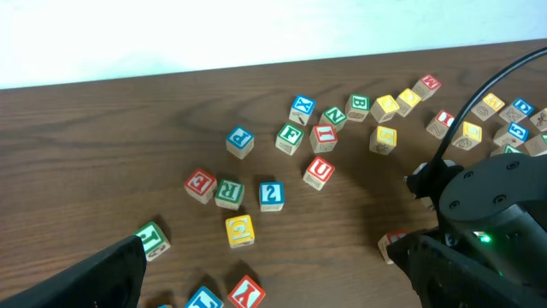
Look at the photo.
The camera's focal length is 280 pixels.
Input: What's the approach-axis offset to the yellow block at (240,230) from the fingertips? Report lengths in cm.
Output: around 18.5 centimeters
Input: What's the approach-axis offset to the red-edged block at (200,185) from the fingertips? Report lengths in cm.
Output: around 22.6 centimeters
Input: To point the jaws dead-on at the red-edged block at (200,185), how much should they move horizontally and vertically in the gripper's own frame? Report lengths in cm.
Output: 9.5 centimeters left, 11.7 centimeters down
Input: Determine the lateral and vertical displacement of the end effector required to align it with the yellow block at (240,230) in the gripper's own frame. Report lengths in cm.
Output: 4.1 centimeters left, 15.4 centimeters down
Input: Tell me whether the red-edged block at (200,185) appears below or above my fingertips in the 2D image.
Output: above
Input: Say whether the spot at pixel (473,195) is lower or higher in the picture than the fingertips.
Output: higher
